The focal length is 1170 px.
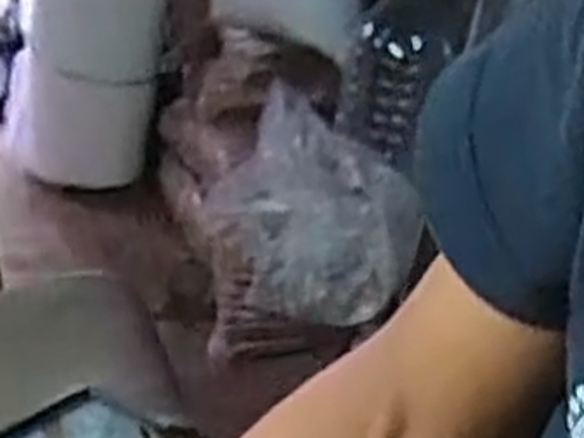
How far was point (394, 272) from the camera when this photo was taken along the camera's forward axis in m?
1.910

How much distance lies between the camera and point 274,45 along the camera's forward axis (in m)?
2.167

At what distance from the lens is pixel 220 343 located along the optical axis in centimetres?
203.4

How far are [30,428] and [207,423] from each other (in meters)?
1.466

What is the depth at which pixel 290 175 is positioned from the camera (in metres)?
2.001

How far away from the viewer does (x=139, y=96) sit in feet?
7.639

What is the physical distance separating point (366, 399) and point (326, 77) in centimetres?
188.4

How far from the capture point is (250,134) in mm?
2286

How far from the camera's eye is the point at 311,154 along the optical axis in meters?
1.983

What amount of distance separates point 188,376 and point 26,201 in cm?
52.4

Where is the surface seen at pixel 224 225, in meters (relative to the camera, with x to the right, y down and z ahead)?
(-0.120, 0.013, 2.068)

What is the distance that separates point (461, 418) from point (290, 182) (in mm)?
1630

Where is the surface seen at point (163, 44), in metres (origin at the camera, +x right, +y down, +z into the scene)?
(-0.247, -0.335, 2.254)

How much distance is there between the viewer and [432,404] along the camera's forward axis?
37.8 centimetres

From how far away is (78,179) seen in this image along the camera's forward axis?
8.970 feet

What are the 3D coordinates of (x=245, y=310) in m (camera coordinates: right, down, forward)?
(-0.080, 0.157, 1.978)
